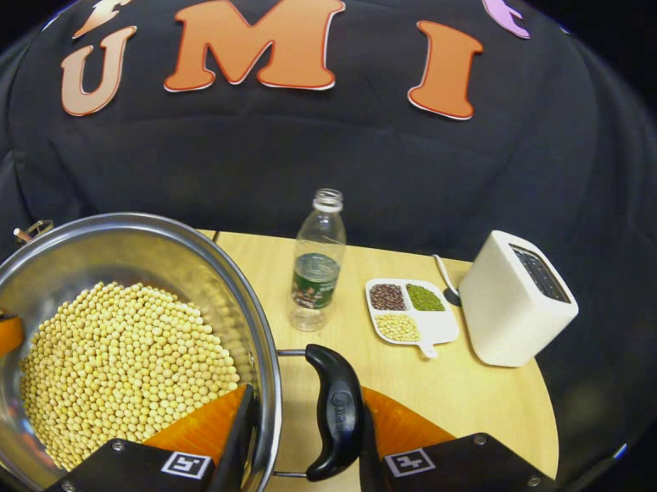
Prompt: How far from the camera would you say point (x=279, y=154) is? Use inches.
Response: 20.7

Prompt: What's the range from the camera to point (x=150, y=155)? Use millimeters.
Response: 486

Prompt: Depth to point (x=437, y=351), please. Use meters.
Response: 0.360

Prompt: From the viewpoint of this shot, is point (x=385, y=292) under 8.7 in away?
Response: No.

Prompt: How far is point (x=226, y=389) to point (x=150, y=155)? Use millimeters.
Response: 589

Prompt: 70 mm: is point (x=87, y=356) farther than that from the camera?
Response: Yes.

